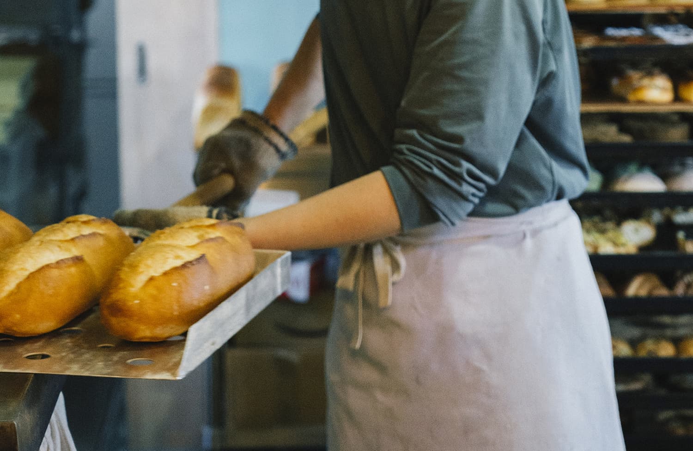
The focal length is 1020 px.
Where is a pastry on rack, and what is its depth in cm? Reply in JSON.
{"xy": [644, 87], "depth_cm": 280.6}
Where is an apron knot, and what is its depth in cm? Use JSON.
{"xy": [371, 274], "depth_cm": 182.0}
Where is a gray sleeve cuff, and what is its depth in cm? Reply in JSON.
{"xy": [408, 200], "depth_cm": 159.1}
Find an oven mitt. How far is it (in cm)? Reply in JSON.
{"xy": [244, 156], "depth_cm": 192.5}
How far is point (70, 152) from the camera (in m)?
3.316
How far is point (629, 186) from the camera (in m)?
2.864
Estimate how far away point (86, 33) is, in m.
3.409
